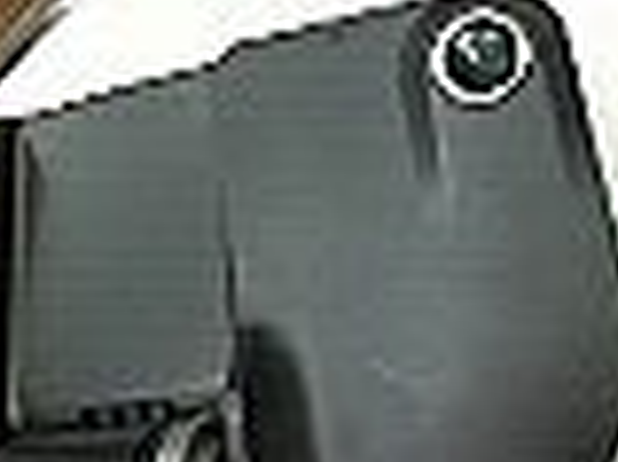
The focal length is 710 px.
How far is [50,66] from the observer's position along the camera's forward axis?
2.648 feet

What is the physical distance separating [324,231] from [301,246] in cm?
1.7

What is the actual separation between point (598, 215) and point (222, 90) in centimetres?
24.1

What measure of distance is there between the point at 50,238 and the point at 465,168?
29.6 cm

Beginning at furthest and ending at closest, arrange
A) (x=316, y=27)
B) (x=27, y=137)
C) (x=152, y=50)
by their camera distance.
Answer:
1. (x=152, y=50)
2. (x=27, y=137)
3. (x=316, y=27)

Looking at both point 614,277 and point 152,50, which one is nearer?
point 614,277

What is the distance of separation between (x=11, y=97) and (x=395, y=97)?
1.856 feet

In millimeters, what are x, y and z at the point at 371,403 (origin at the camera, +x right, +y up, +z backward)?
(34, -96, -393)

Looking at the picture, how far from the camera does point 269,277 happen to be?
1.389ft

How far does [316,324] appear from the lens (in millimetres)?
409

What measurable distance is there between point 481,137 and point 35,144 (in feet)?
1.09

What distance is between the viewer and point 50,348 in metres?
0.49

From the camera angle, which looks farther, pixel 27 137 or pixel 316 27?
pixel 27 137

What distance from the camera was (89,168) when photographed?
20.68 inches

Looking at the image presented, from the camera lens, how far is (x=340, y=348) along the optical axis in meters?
0.40

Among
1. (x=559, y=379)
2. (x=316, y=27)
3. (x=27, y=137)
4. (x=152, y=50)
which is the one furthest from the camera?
(x=152, y=50)

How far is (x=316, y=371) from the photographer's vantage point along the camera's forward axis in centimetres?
40.2

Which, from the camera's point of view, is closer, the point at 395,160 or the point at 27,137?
the point at 395,160

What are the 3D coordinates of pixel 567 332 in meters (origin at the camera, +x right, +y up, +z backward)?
(0.138, -0.055, -0.384)

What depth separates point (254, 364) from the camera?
0.40 metres

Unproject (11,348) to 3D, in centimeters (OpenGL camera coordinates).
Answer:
(-21.1, -8.3, -49.4)

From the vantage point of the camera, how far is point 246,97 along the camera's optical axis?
1.497 feet

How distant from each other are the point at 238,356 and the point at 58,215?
0.20 m
